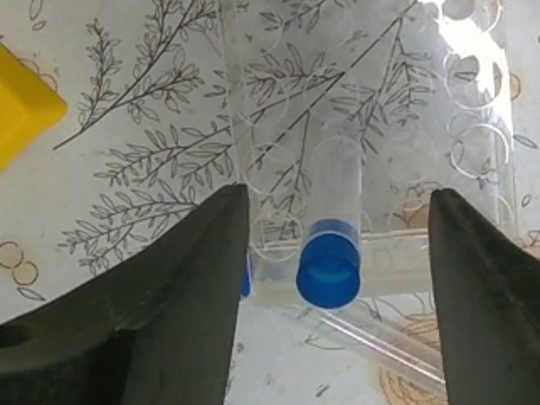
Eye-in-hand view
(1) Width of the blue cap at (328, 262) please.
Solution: The real width of the blue cap at (328, 262) is roughly 1.2cm.
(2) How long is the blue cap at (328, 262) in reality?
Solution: The maximum extent of the blue cap at (328, 262) is roughly 1.8cm.
